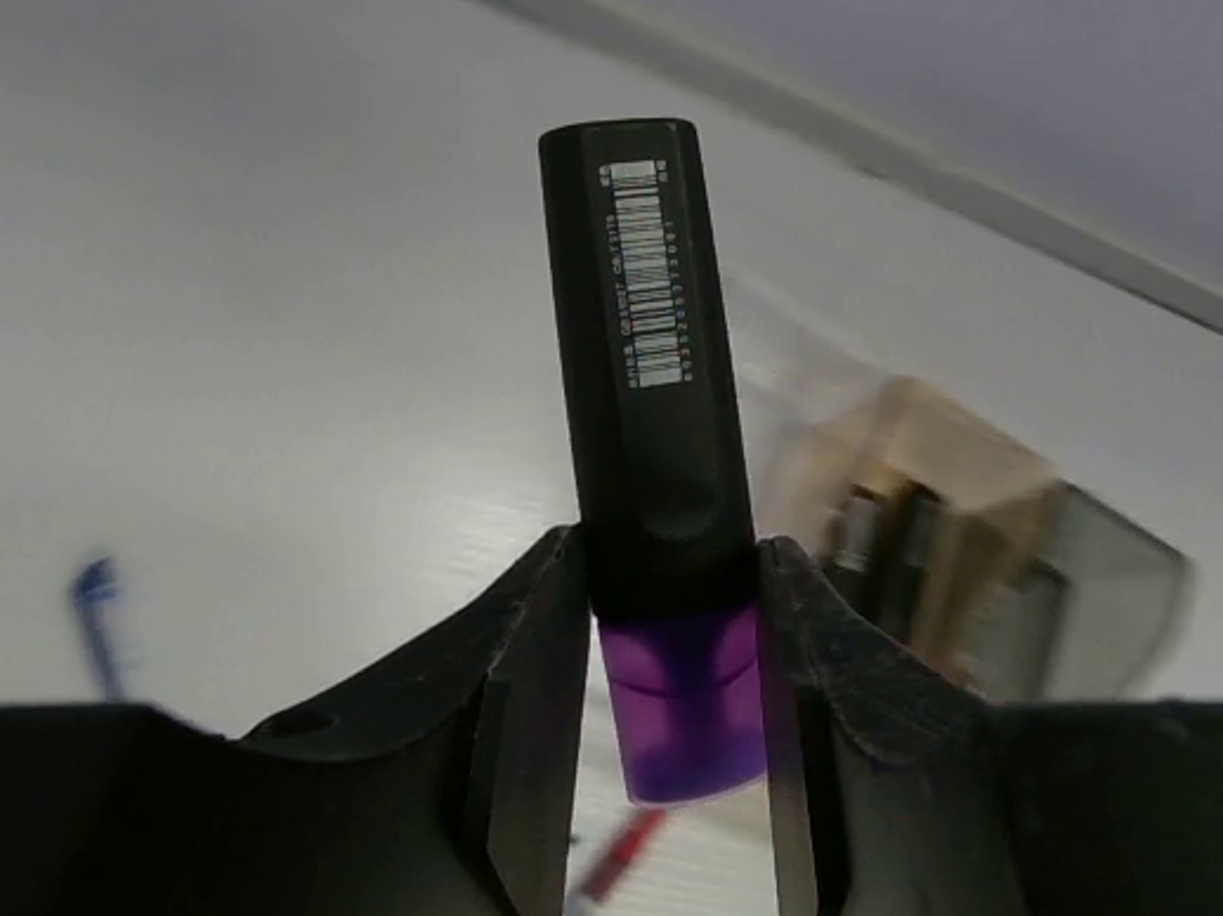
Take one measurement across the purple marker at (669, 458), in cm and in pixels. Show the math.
Real size ≈ 2.5 cm
Endpoints: (577, 470), (743, 449)
Size in pixels = sqrt((743 - 577)^2 + (470 - 449)^2) = 167 px
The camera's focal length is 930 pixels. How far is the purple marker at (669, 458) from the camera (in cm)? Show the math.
Depth = focal length * real size / size in pixels = 930 * 2.5 / 167 = 13.9 cm
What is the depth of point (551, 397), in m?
0.354
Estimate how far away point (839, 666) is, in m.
0.088
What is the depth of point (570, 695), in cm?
8.2
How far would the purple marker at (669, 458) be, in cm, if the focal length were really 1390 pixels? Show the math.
Depth = focal length * real size / size in pixels = 1390 * 2.5 / 167 = 20.8 cm
